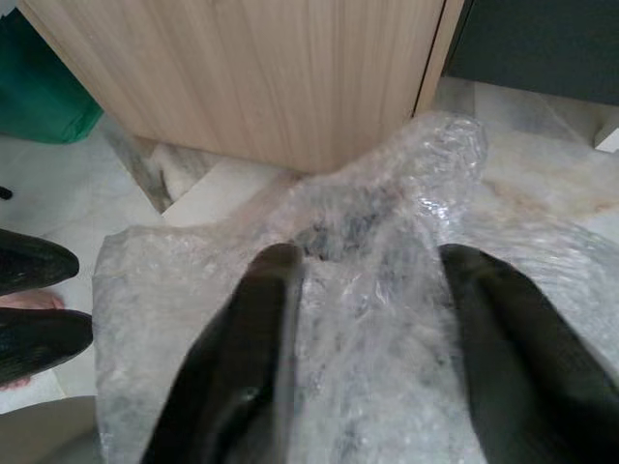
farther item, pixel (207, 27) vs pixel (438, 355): pixel (207, 27)
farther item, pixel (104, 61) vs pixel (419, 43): pixel (104, 61)
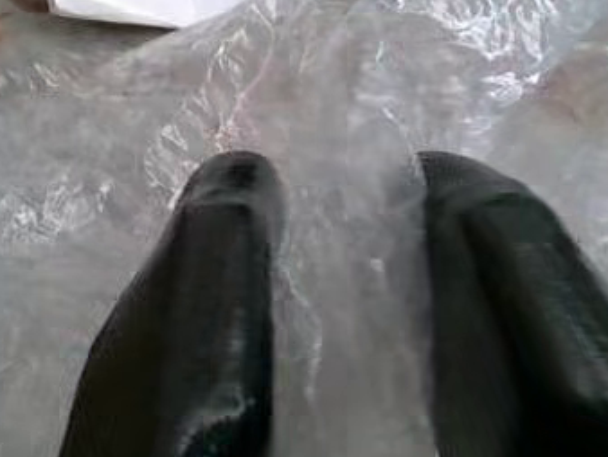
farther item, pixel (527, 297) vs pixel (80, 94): pixel (80, 94)
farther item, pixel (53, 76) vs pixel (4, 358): pixel (53, 76)
